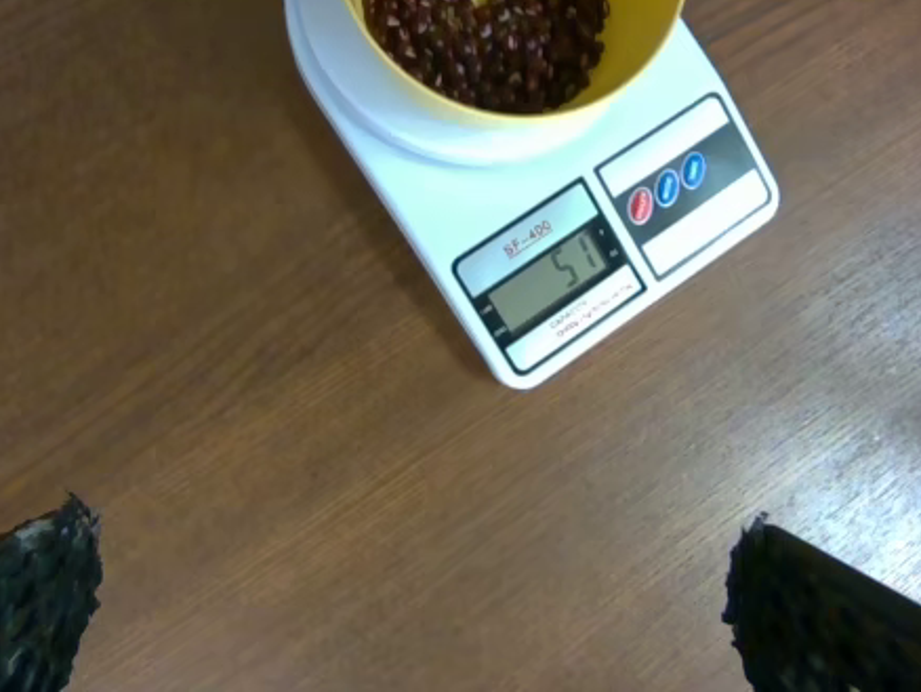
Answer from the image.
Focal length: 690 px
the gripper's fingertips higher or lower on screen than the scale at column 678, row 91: lower
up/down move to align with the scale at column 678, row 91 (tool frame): 3.0 cm up
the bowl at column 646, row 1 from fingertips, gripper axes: 8.0 cm to the right; 6.6 cm up; 20.1 cm forward
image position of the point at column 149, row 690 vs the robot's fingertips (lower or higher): lower
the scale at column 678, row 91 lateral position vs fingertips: 10.8 cm to the right
